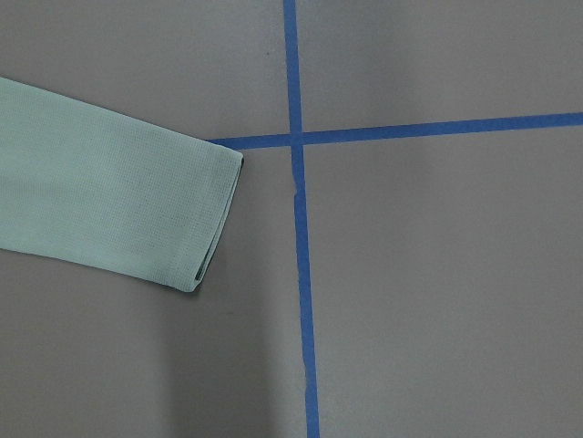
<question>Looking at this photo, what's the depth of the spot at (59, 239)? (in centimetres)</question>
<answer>35 cm or so.</answer>
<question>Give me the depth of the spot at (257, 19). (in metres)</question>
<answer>The spot at (257, 19) sits about 0.35 m away.</answer>
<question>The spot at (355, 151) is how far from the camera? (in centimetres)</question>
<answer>Roughly 34 cm from the viewpoint.</answer>
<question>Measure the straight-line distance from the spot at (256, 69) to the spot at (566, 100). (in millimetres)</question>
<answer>~250 mm</answer>
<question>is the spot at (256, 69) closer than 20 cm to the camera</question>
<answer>no</answer>
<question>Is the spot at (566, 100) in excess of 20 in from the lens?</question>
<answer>no</answer>
